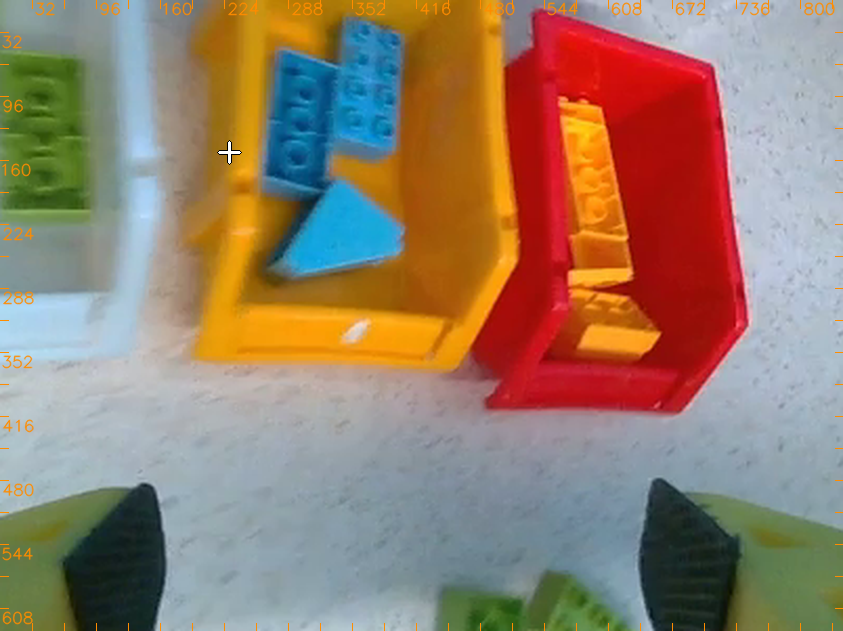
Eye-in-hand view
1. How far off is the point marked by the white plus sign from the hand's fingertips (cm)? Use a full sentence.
The gap between the jaw tips and the point marked by the white plus sign is about 21.6cm.
